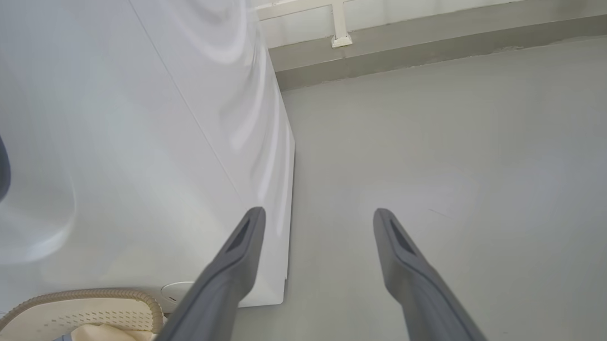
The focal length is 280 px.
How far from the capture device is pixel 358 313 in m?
0.401

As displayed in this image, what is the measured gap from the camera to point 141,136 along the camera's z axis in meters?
0.205

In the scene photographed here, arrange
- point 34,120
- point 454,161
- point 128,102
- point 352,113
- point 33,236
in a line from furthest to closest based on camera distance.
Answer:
point 352,113
point 454,161
point 33,236
point 34,120
point 128,102

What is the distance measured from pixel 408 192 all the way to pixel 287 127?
0.346 meters

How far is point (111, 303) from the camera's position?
1.255 feet

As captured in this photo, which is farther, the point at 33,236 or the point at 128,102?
the point at 33,236

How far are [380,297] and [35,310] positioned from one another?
1.770 ft

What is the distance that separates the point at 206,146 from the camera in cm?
27.3

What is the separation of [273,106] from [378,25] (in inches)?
31.39

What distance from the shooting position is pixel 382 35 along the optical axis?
3.522ft

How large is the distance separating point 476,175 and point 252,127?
459 mm

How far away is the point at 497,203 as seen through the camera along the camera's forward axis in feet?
1.603

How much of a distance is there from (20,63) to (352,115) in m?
0.773

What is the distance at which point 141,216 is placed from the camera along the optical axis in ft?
0.887

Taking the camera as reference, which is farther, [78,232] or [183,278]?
[183,278]

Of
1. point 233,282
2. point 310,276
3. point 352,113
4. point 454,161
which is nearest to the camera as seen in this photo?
point 233,282

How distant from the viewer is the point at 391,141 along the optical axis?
0.713 metres

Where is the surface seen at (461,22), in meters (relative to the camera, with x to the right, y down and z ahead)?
(0.576, -0.539, 1.011)

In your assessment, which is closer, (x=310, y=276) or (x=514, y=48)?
(x=310, y=276)

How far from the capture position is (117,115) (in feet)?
0.636

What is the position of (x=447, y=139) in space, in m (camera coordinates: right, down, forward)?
(0.351, -0.075, 0.663)

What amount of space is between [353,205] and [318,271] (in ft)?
0.548

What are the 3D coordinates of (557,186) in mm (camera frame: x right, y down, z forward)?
(472, 28, 481)
